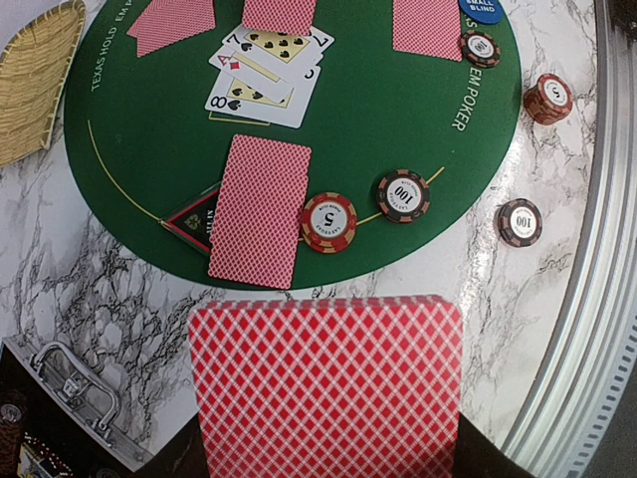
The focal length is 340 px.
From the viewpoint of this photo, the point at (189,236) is 10.0 in away.
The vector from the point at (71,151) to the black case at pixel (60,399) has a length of 9.6 in.
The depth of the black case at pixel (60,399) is 8.7 in.
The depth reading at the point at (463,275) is 9.8 in.
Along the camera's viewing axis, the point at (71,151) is 10.5 in out.
